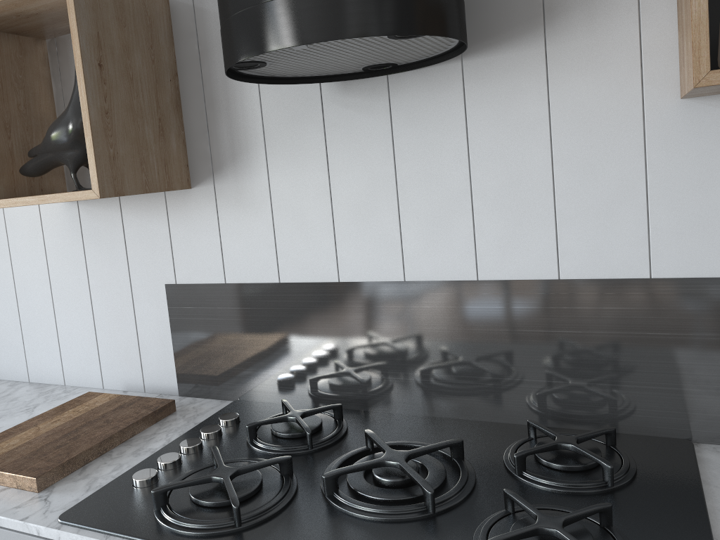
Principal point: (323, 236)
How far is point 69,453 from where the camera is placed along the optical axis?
126cm

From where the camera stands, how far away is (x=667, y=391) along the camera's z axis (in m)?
1.11

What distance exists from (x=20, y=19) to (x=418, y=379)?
1.23m

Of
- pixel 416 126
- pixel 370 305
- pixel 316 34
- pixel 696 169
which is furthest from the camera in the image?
pixel 370 305

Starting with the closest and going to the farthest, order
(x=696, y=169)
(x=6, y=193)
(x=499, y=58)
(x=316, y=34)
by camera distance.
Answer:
(x=316, y=34) < (x=696, y=169) < (x=499, y=58) < (x=6, y=193)

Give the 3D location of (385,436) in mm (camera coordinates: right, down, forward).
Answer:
(125, 400, 1246)

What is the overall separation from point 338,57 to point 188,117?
55cm

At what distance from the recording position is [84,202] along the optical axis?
66.2 inches

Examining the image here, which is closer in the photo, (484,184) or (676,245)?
(676,245)

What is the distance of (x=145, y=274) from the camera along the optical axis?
1621 millimetres

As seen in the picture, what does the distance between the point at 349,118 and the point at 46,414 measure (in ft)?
3.31

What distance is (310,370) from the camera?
56.6 inches

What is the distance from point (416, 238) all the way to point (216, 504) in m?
0.63

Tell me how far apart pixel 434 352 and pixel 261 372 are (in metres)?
0.44

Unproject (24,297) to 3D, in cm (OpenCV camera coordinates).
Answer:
(-89, 18, 184)

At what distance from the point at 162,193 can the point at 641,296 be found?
3.59 ft

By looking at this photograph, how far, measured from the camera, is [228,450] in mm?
1255

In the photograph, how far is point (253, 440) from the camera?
4.16ft

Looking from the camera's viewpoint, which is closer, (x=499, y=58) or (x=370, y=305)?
(x=499, y=58)

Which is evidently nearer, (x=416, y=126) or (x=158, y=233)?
(x=416, y=126)

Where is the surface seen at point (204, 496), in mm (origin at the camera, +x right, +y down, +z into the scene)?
(-197, 434, 1036)

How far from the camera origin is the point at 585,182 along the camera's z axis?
113 centimetres

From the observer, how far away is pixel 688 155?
1.05 meters
